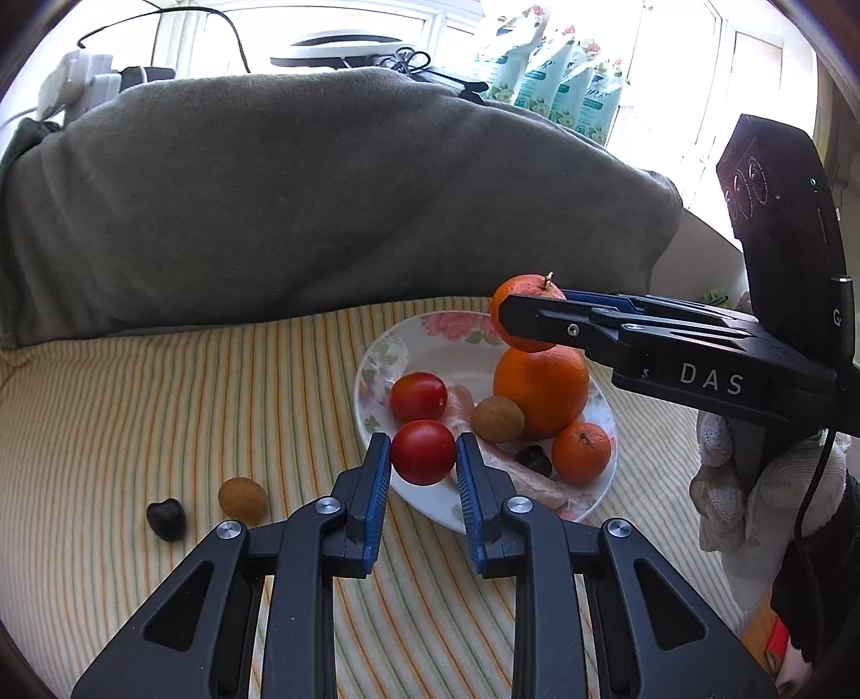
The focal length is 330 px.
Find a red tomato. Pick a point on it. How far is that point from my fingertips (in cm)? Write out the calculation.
Where the fingertips would meet: at (423, 443), depth ≈ 13.1 cm
Red tomato: at (422, 445), depth ≈ 11.3 cm
Forward = object depth - fingertip depth = 11.3 - 13.1 = -1.8 cm
Right of the fingertips ≈ 0.0 cm
Down from the fingertips ≈ -0.4 cm
Straight-line distance = sqrt(forward^2 + right^2 + down^2) = sqrt((-1.8)^2 + 0.0^2 + (-0.4)^2) = 1.8 cm
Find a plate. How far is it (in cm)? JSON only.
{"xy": [455, 346], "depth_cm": 25.2}
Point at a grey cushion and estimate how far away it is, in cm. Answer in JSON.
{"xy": [240, 197], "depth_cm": 16.9}
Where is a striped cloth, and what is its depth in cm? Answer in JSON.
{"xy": [273, 428], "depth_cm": 18.7}
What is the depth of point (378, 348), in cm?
21.3
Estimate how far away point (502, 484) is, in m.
0.091
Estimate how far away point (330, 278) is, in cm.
24.9
